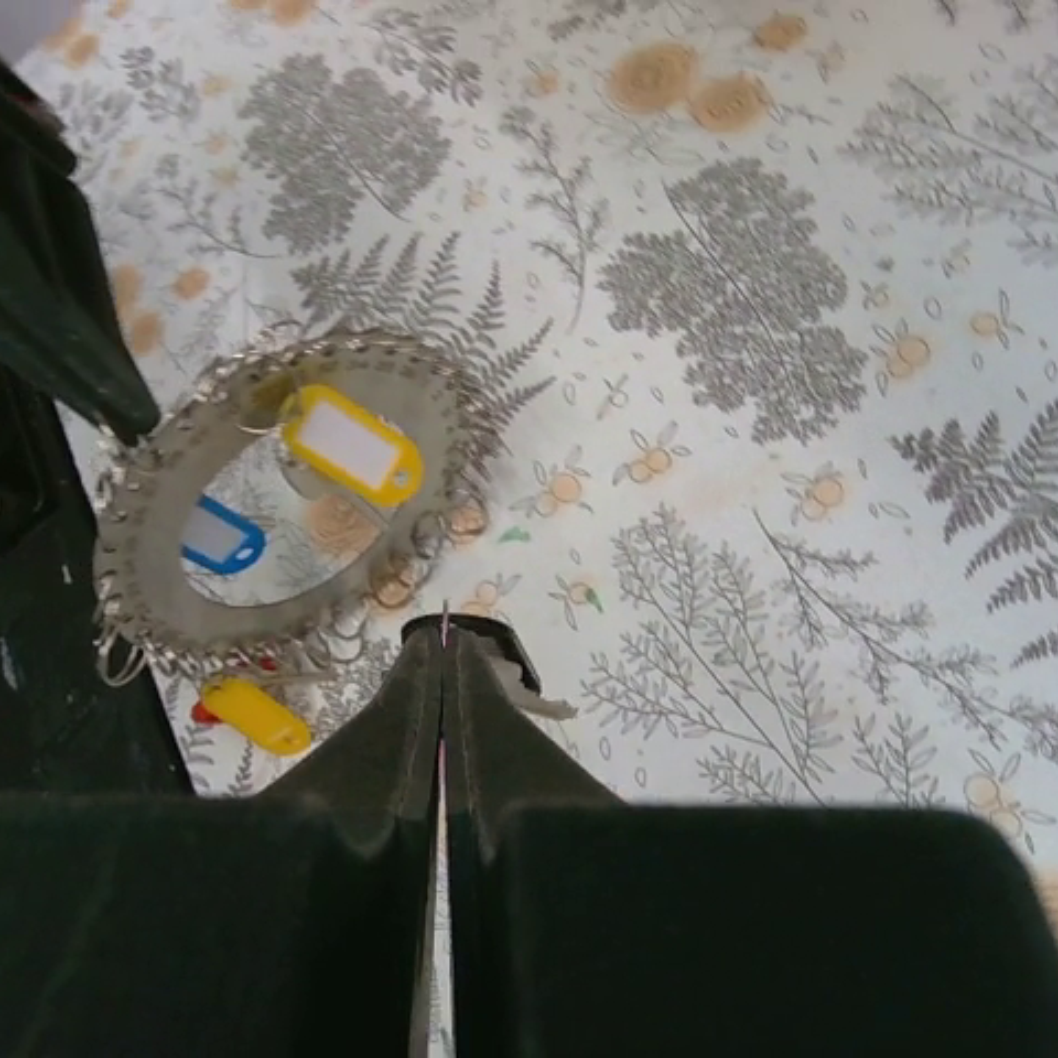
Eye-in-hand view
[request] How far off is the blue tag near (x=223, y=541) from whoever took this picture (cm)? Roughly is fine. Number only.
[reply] 28
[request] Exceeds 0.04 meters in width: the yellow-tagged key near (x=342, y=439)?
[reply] no
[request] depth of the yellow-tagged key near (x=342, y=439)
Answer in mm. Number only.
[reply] 251
